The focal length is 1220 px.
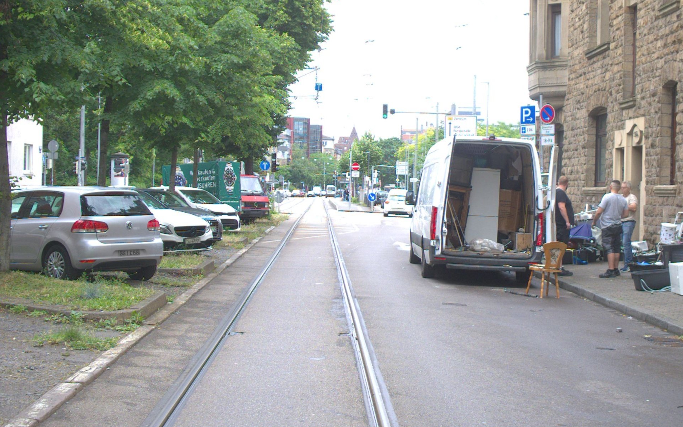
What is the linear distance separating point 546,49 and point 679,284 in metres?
17.8

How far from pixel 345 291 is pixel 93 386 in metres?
9.87

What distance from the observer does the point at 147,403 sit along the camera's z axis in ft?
28.2

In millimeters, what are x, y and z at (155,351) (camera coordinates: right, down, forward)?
(-1736, 1278, 11403)

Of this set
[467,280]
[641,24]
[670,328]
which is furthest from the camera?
[641,24]

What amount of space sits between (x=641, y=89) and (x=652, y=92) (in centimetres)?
151

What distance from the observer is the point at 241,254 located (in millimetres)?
27069

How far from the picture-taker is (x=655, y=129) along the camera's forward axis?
24.9m

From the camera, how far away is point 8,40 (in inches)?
606

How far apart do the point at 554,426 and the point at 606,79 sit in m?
23.2

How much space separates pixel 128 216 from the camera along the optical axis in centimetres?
1827

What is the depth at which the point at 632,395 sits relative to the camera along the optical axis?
9928 millimetres

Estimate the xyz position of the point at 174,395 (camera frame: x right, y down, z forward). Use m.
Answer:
(-1.25, 1.35, 9.18)

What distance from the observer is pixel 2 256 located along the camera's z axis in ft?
63.3

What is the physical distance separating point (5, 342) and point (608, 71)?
2196cm

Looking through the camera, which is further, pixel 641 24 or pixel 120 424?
pixel 641 24

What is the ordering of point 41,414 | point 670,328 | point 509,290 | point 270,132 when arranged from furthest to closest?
point 270,132, point 509,290, point 670,328, point 41,414

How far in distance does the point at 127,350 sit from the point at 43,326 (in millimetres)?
1905

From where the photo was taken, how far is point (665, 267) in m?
20.8

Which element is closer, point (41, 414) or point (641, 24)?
point (41, 414)

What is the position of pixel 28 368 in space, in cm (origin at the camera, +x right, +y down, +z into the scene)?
(-253, 125, 988)

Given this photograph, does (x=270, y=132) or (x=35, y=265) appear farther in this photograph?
(x=270, y=132)

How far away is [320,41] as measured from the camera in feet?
162
